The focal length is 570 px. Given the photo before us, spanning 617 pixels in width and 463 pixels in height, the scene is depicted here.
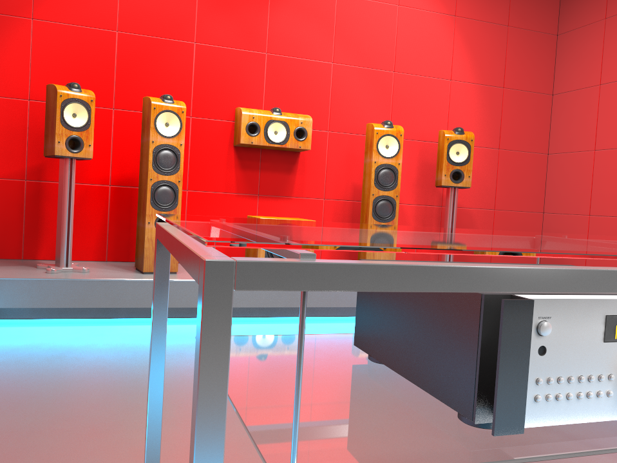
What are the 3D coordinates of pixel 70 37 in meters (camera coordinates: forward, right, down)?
(3.60, -1.51, -1.23)

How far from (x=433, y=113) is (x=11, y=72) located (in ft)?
9.72

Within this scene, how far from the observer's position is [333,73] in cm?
418

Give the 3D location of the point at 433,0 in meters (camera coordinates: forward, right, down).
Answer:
(4.40, 0.97, -1.79)

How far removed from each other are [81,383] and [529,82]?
4153 millimetres

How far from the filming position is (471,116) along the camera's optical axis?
4580mm

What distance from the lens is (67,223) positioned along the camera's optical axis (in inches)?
127

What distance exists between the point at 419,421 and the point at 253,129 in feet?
11.6

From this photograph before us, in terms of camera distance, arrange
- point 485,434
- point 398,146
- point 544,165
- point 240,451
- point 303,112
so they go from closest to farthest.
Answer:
point 485,434
point 240,451
point 398,146
point 303,112
point 544,165

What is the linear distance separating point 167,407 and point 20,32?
8.97 ft

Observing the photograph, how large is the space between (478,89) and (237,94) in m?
1.97

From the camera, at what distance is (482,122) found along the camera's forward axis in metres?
4.62

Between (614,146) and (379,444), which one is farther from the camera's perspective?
(614,146)

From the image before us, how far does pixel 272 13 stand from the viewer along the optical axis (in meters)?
4.00

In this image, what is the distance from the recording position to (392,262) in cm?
52

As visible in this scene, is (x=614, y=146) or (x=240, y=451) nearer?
(x=240, y=451)

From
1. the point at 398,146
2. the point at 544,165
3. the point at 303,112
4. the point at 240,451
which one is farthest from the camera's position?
the point at 544,165

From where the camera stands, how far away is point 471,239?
74 centimetres

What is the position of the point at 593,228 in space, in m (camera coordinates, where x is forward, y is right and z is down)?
(4.36, 2.18, -0.03)

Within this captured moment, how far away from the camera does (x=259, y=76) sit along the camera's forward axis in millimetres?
4003

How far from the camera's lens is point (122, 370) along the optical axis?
2309 mm

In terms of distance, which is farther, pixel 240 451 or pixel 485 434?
pixel 240 451

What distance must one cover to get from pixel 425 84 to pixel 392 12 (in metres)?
0.59
